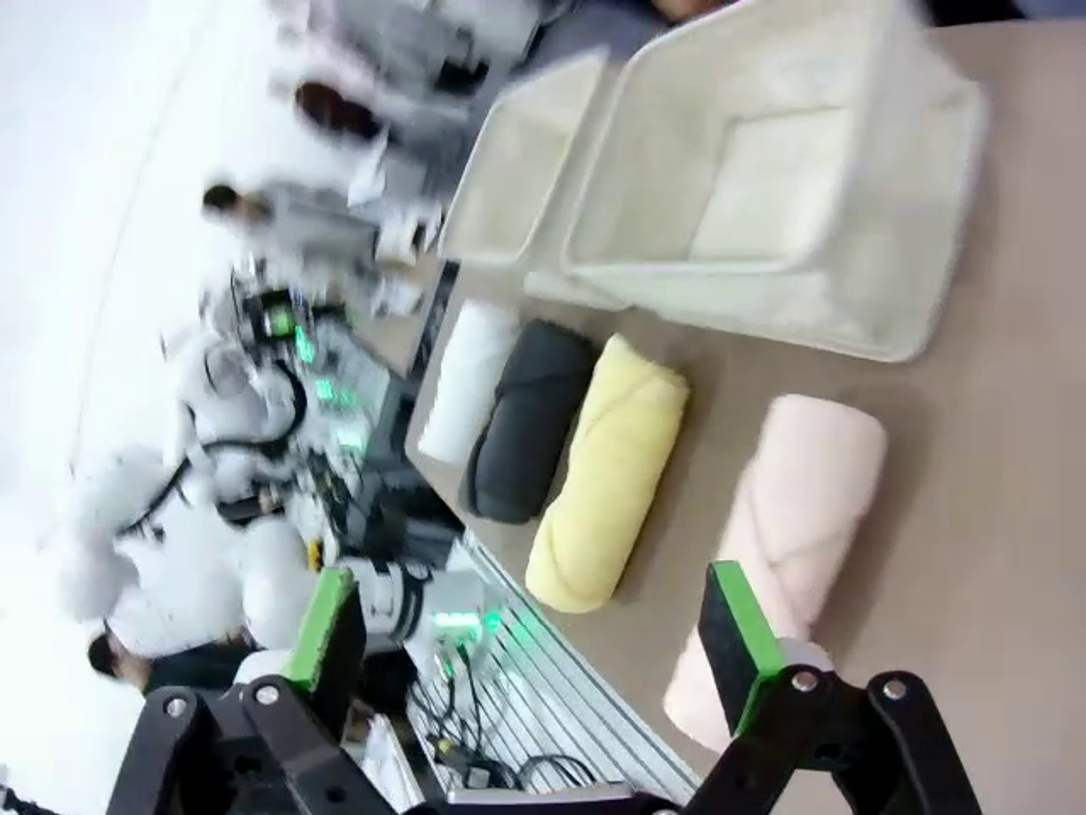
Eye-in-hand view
<question>Which has the larger distance to the camera, the pink towel at (805, 491) or the yellow towel at (632, 415)? Answer in JSON.</question>
<answer>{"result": "yellow towel"}</answer>
<question>Okay, and how long is the yellow towel at (632, 415)? (in mm) A rough figure will do. Answer in JSON.</question>
<answer>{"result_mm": 214}</answer>
<question>how wide would u say the yellow towel at (632, 415) is
(in mm) A rough figure will do. Answer in JSON.</question>
<answer>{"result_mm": 72}</answer>
